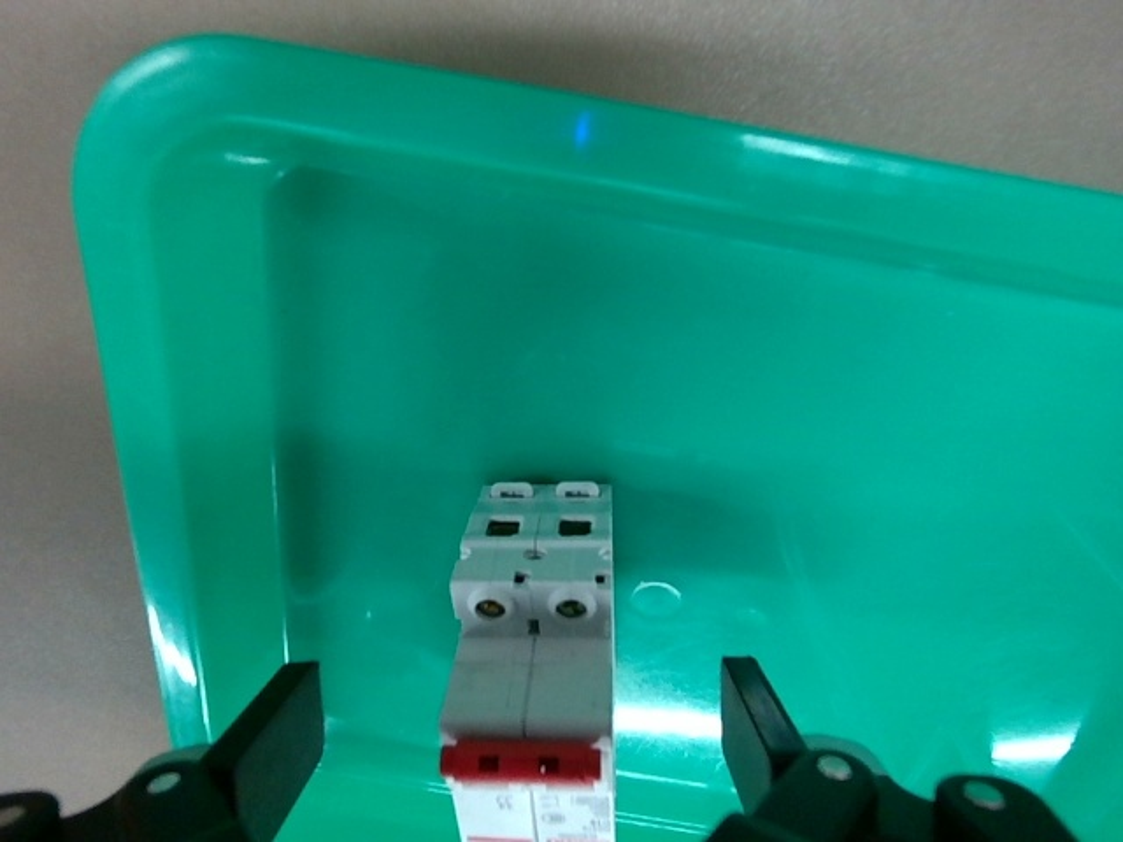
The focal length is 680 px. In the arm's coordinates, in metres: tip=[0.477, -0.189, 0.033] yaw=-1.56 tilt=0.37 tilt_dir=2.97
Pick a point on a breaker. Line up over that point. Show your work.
Breaker: at (532, 686)
Spot straight below the gripper: (521, 670)
Error right in the image ≈ 0.005 m
Error up in the image ≈ 0.017 m, after correcting for the viewing angle (in raw pixels, the point is below the landing spot)
Image right, in the arm's axes = (cos(yaw), sin(yaw)) = (cos(-1.56), sin(-1.56)) = (0.011, -1.000)
Image up, in the arm's axes = (-sin(yaw), cos(yaw)) = (1.000, 0.011)
Move = error right × image right + error up × image up = 0.005 × (0.011, -1.000) + 0.017 × (1.000, 0.011) = (0.017, -0.005) m
Goal = tip + move = (0.477, -0.189) + (0.017, -0.005) = (0.494, -0.194) m
Distance to move = √(0.017² + (-0.005)²) = 0.018 m
Lined up before moving (within 0.02 m)? 0.018 < 0.02, so yes
